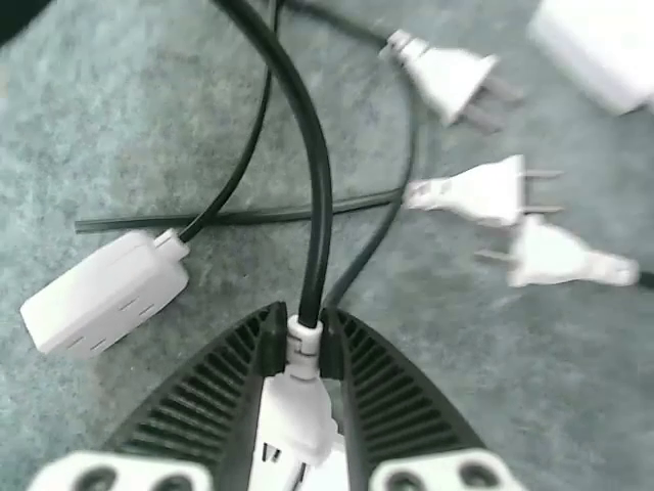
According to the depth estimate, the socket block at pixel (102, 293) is 155 millimetres from the camera.
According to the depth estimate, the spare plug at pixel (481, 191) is 161 millimetres from the camera.
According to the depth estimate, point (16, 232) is 194 millimetres from the camera.
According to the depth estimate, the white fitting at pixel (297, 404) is 129 millimetres from the camera.
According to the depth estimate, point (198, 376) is 95 millimetres from the camera.
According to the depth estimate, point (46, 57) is 203 millimetres from the camera.
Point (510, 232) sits 170 millimetres from the camera.
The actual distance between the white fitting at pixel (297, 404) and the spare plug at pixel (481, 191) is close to 94 millimetres.
